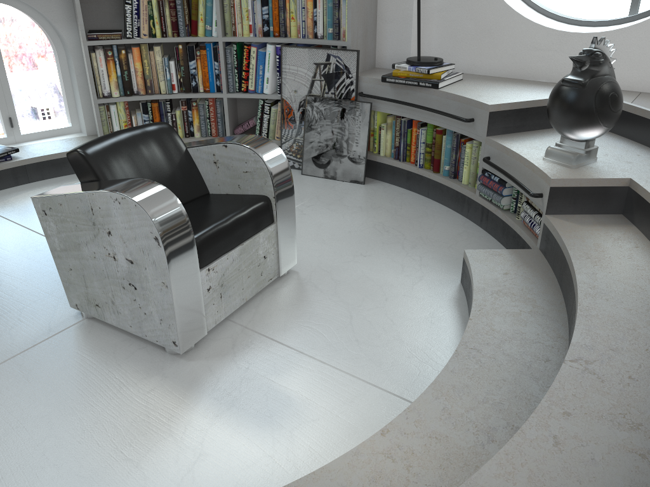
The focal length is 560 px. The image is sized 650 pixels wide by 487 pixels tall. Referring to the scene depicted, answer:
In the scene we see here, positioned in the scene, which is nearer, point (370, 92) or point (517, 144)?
point (517, 144)

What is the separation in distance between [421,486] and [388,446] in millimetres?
147

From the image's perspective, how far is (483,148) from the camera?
3.07 meters

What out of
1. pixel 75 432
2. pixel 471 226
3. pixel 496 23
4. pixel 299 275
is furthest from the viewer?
pixel 496 23

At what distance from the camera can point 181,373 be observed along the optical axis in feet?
6.87

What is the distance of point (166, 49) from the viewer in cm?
423

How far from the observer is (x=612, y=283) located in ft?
6.54

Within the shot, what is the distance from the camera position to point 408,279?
2.70 metres

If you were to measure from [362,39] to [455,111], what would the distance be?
94 centimetres

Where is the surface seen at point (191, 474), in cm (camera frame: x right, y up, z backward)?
(-40, -74, -168)

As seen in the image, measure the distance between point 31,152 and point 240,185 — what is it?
222 cm

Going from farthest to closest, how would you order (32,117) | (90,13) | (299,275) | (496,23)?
(32,117) → (90,13) → (496,23) → (299,275)

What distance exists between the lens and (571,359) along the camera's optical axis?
5.30 ft

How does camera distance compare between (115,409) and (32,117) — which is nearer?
(115,409)

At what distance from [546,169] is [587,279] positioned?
0.71 meters

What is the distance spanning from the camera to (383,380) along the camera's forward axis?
206cm

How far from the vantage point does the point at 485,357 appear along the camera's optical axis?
6.22 feet

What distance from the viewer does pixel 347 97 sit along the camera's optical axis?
377 centimetres

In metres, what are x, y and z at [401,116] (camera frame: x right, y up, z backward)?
(0.50, 0.71, -3.64)

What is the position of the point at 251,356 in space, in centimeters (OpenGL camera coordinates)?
(-29, -50, -218)

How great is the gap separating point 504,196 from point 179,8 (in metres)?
2.54

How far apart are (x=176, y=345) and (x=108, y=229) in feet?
1.66

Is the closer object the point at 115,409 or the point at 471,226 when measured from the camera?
the point at 115,409
